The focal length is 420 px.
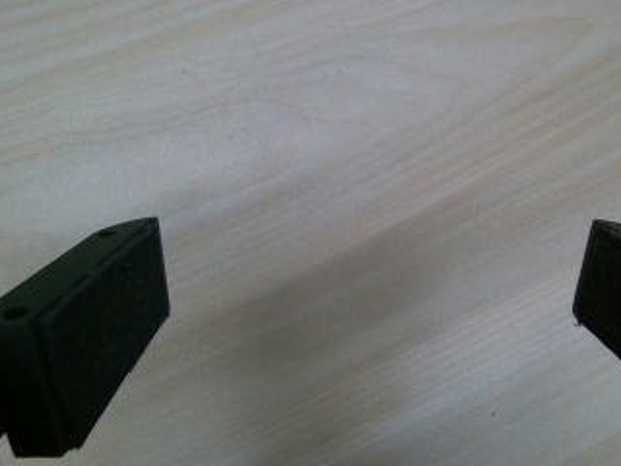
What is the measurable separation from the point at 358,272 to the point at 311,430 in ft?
0.167

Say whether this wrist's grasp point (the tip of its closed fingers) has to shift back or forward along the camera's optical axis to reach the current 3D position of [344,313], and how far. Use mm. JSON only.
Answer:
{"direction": "forward", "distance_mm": 25}

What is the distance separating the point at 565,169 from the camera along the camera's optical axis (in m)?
0.144

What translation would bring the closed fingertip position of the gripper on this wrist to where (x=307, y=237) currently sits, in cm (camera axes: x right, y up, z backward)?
(-1.9, 0.0, -2.8)

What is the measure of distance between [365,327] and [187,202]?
7.0 cm

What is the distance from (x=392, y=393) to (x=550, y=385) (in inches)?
2.08

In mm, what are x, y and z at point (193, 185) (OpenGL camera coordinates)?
(-38, 15, -141)

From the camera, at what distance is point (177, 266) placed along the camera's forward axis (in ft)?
0.449

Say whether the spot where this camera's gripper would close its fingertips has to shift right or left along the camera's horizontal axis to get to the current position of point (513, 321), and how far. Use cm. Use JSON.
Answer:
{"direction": "right", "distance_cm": 5.0}

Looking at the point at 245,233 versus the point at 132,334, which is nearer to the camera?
the point at 132,334

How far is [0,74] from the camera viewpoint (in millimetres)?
144

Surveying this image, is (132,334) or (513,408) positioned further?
(513,408)

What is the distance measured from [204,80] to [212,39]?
0.015m

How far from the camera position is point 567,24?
15.2cm

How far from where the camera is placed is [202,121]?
144 mm

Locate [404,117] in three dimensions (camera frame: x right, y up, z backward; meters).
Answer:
(0.033, 0.040, -0.145)

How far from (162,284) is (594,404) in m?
0.140

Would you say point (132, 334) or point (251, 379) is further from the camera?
point (251, 379)

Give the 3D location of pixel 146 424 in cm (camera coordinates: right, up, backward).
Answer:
(-4.9, -5.8, -13.0)

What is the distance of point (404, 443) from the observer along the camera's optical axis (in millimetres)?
130

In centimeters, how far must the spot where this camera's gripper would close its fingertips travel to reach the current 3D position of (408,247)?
3.2

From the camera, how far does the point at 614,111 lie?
0.484 ft

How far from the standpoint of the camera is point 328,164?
0.142 meters

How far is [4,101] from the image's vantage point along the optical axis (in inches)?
5.62

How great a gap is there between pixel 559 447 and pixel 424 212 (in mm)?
88
